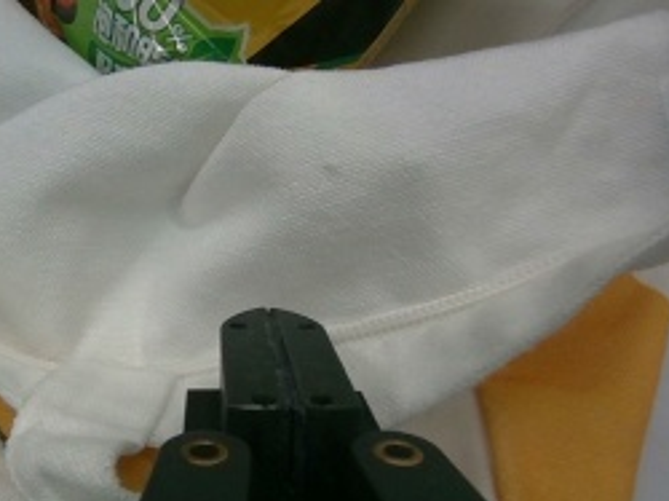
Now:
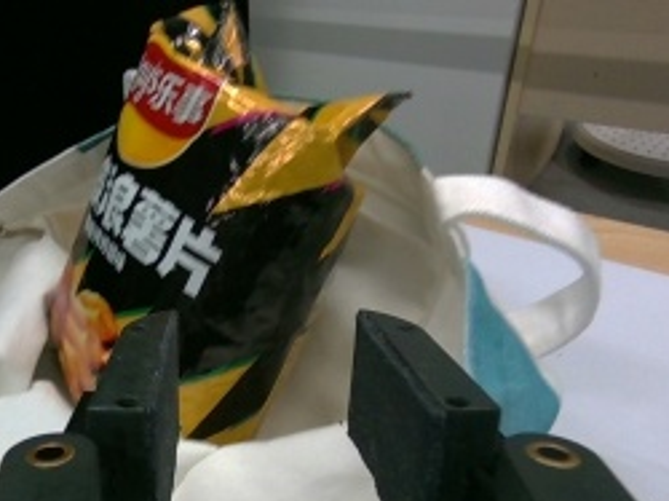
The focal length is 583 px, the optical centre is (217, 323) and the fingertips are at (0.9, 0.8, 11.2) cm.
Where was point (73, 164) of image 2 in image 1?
out of view
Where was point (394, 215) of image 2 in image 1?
out of view
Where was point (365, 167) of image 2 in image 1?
out of view
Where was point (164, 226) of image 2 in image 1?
out of view
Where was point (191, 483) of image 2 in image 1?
[246, 126]
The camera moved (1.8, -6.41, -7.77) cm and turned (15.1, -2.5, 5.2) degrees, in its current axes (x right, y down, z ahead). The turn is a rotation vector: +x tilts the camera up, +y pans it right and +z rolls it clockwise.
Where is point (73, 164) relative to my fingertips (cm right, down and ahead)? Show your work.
Same point in image 1: out of view, so can't triangulate
Estimated depth ≈ 30.9 cm
Right of the camera = (x - centre x) * depth / focal length = (73 - 217) * 30.9 / 583 = -7.6 cm
Down from the camera = (y - centre y) * depth / focal length = (164 - 323) * 30.9 / 583 = -8.4 cm
Offset = (right, down, depth) - fingertips = (-7.6, -8.4, 30.9) - (0.9, 0.8, 11.2) = (-8.5, -9.2, 19.7) cm
Between the fingers? no
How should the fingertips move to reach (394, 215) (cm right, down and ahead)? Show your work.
Same point in image 1: out of view, so can't triangulate
Estimated depth ≈ 25.5 cm
Right of the camera = (x - centre x) * depth / focal length = (394 - 217) * 25.5 / 583 = 7.7 cm
Down from the camera = (y - centre y) * depth / focal length = (215 - 323) * 25.5 / 583 = -4.7 cm
Offset = (right, down, depth) - fingertips = (7.7, -4.7, 25.5) - (0.9, 0.8, 11.2) = (6.8, -5.5, 14.3) cm
Between the fingers? no
